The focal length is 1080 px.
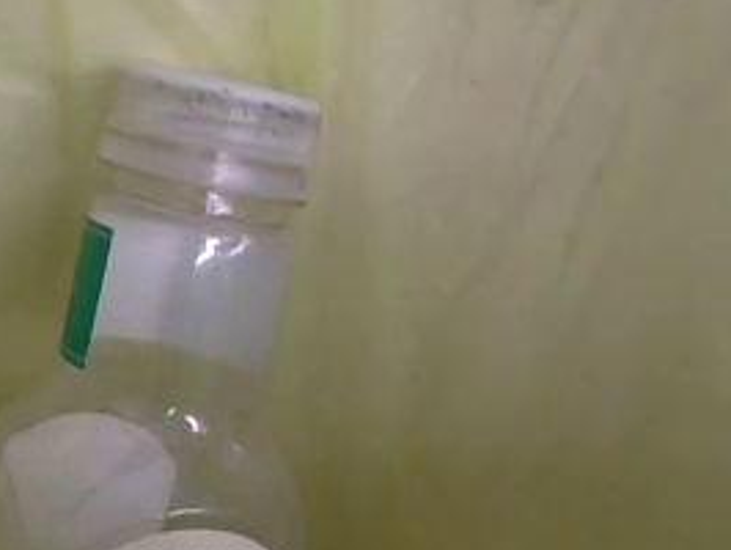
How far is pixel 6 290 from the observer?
0.776 feet

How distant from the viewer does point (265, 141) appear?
189mm

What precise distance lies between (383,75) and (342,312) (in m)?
0.067

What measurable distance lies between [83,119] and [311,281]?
6.8 centimetres

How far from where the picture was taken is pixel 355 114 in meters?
0.217

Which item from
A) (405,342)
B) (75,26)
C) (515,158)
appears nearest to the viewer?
(75,26)

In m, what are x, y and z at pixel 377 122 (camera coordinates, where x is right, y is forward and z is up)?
(0.002, 0.218, 0.031)

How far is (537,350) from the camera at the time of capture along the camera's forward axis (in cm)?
23.9

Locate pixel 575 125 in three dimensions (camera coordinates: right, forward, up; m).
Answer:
(0.038, 0.204, 0.028)

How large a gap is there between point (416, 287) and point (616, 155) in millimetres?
59

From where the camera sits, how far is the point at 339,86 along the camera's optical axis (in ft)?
0.695

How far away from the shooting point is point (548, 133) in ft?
0.681

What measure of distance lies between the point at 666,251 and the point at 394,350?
0.075 metres

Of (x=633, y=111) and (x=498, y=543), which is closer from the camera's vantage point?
(x=633, y=111)

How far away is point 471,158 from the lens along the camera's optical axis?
0.218 m

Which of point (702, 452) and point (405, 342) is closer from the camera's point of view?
point (702, 452)

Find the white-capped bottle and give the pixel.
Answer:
(155,532)

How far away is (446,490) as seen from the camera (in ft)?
0.914
